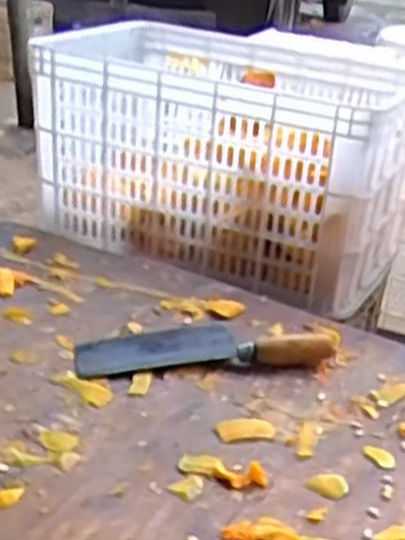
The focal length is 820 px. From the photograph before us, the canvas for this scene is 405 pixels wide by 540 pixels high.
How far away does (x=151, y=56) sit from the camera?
1510 mm

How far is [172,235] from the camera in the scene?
1.234m

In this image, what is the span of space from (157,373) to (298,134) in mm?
407

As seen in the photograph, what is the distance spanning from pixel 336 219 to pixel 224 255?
180 mm

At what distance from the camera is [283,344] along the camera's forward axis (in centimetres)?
87.1

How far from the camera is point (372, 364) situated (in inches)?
34.62

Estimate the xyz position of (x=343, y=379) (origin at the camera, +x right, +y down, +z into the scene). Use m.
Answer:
(0.149, 0.115, 0.853)

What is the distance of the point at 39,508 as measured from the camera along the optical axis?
0.650m

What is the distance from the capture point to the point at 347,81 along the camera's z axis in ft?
4.553

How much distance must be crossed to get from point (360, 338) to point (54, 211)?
1.930 ft

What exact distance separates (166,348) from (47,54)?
1.734ft

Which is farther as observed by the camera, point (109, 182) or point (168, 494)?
point (109, 182)

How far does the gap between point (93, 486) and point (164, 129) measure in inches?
24.49

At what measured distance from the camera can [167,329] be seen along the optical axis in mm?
942

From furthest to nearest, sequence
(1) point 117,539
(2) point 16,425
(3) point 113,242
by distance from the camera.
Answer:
1. (3) point 113,242
2. (2) point 16,425
3. (1) point 117,539

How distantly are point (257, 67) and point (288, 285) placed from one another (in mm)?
459

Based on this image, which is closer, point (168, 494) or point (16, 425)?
point (168, 494)

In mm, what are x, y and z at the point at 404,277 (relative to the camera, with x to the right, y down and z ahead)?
(423, 17, 1719)

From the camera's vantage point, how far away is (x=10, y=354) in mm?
864

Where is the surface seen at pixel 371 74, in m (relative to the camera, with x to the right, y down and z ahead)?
(0.272, -0.311, 1.364)

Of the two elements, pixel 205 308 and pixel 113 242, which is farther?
pixel 113 242

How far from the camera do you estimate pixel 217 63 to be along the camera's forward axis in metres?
1.475

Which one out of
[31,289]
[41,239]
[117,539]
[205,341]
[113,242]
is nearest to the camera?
[117,539]
